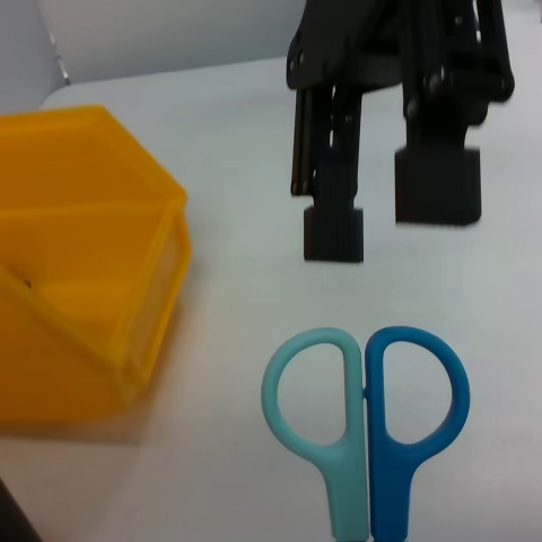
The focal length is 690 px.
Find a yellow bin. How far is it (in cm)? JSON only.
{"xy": [20, 242], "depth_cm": 43.7}
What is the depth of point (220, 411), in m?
0.349
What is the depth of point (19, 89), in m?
0.683
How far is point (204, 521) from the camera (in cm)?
30.4
